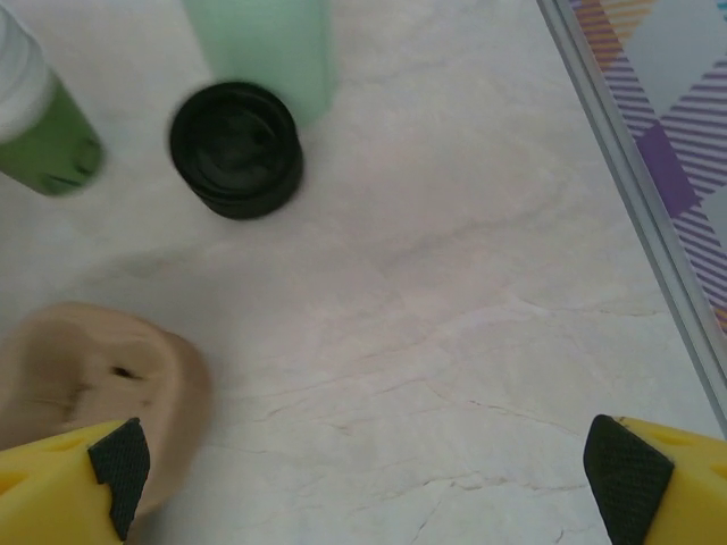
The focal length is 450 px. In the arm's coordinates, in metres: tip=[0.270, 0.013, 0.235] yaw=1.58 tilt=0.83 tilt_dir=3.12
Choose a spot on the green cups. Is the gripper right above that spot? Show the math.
Green cups: pixel (43, 127)
Going straight down, the gripper lands at: (352, 444)
Offset right in the image ≈ -0.200 m
Offset up in the image ≈ 0.192 m
Image right, in the arm's axes = (cos(yaw), sin(yaw)) = (cos(1.58), sin(1.58)) = (-0.009, 1.000)
Image up, in the arm's axes = (-sin(yaw), cos(yaw)) = (-1.000, -0.009)
Move = offset right × image right + offset up × image up = -0.200 × (-0.009, 1.000) + 0.192 × (-1.000, -0.009) = (-0.190, -0.202) m
New position = tip + move = (0.270, 0.013) + (-0.190, -0.202) = (0.080, -0.189) m
Length of the move = √((-0.190)² + (-0.202)²) = 0.277 m
Lined up (within 0.02 m)? 0.277 ≥ 0.02, so no
